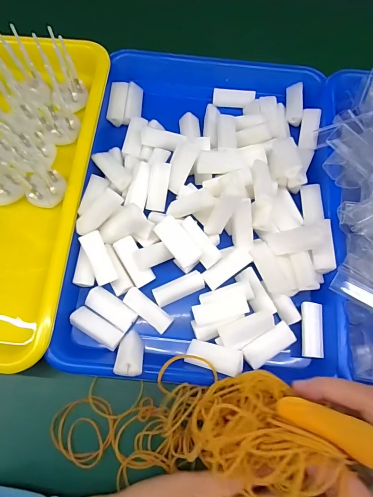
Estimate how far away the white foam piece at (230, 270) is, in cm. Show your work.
Edge pixels: (205, 283), (249, 249)
Real size ≈ 5.0 cm
Size in the image = √((249 - 205)² + (283 - 249)²) = 56 px
Focal length ≈ 340 px
Distance = focal length · real size / size in the image = 340 · 5.0 / 56 = 30.4 cm
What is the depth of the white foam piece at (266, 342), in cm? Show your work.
Edge pixels: (246, 361), (290, 329)
Real size ≈ 4.6 cm
Size in the image = √((290 - 246)² + (361 - 329)²) = 54 px
Distance = focal length · real size / size in the image = 340 · 4.6 / 54 = 29.0 cm
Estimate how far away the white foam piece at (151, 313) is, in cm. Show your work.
Edge pixels: (126, 293), (168, 328)
Real size ≈ 4.7 cm
Size in the image = √((168 - 126)² + (328 - 293)²) = 55 px
Distance = focal length · real size / size in the image = 340 · 4.7 / 55 = 29.1 cm
